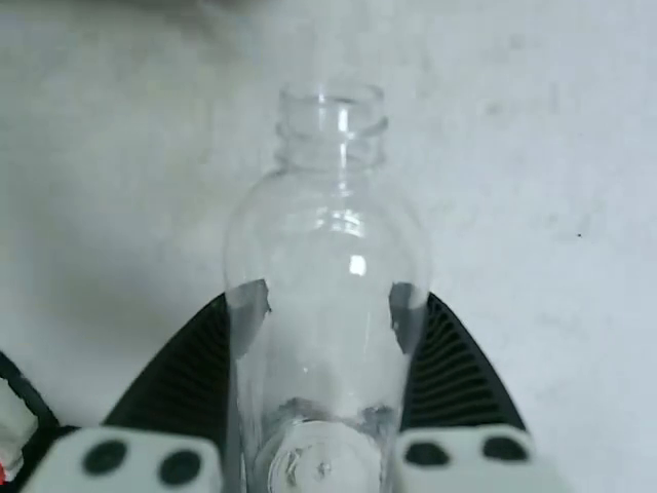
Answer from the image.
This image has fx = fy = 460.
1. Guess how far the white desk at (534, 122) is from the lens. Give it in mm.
195 mm.
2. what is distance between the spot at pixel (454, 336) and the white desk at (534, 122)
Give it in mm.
123 mm.
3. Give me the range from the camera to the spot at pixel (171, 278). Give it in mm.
232 mm.
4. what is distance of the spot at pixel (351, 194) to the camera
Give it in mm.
203 mm.
